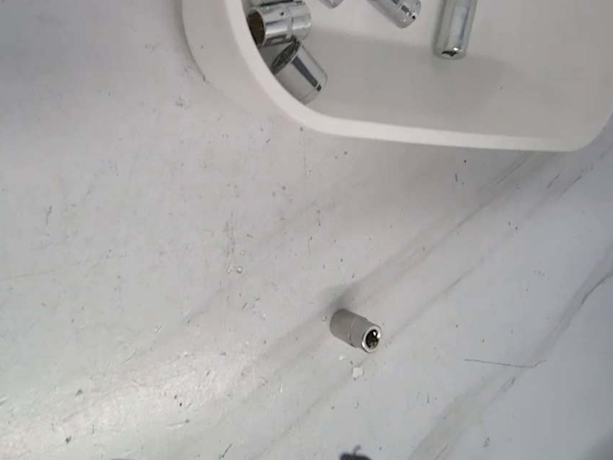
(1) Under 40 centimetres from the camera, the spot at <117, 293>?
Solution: Yes
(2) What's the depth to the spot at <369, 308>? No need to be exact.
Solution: Around 30 centimetres
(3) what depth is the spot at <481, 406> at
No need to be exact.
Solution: Around 39 centimetres
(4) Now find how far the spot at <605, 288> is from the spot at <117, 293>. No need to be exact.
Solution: Around 42 centimetres
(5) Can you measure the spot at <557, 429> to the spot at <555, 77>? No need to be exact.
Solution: Around 29 centimetres
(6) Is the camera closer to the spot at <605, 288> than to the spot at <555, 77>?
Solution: No
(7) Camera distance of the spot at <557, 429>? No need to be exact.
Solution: Around 46 centimetres
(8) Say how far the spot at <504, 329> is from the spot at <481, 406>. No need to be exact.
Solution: Around 5 centimetres
